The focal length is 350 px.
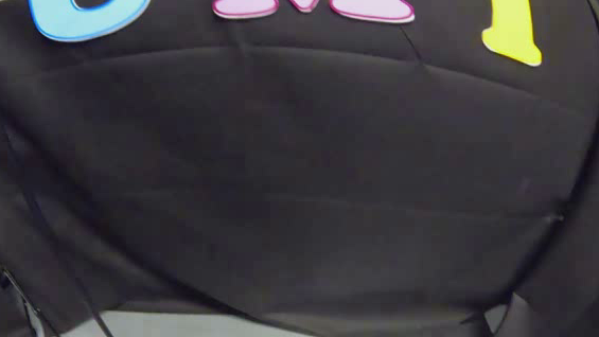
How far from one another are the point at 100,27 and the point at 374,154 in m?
0.626

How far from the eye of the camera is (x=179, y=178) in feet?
2.367

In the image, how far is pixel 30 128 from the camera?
0.591 metres

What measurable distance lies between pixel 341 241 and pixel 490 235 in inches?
16.66

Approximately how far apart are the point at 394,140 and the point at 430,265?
42.6cm

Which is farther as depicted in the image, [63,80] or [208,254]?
[208,254]

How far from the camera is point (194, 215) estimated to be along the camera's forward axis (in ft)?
2.530

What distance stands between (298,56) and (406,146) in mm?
290

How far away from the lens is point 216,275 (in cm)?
86.7

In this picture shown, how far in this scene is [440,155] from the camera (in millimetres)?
693

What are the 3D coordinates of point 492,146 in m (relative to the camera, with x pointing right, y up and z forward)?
(0.438, 0.086, 0.675)

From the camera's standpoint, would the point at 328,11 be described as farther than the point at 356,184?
No

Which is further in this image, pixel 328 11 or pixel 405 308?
pixel 405 308

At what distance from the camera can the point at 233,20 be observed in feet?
1.884

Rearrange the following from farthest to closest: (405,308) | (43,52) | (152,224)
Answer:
(405,308) → (152,224) → (43,52)

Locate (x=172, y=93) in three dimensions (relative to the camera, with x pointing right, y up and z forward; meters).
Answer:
(-0.240, 0.181, 0.633)

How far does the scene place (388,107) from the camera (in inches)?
25.48

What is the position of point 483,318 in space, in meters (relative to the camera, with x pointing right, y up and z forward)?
(0.755, -0.563, 1.046)

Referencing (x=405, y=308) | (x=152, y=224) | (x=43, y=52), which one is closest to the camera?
(x=43, y=52)

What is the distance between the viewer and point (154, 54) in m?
0.594

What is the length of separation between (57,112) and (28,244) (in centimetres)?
45.2

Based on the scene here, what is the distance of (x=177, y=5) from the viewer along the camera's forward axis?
554 millimetres

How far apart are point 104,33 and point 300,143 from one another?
1.555ft
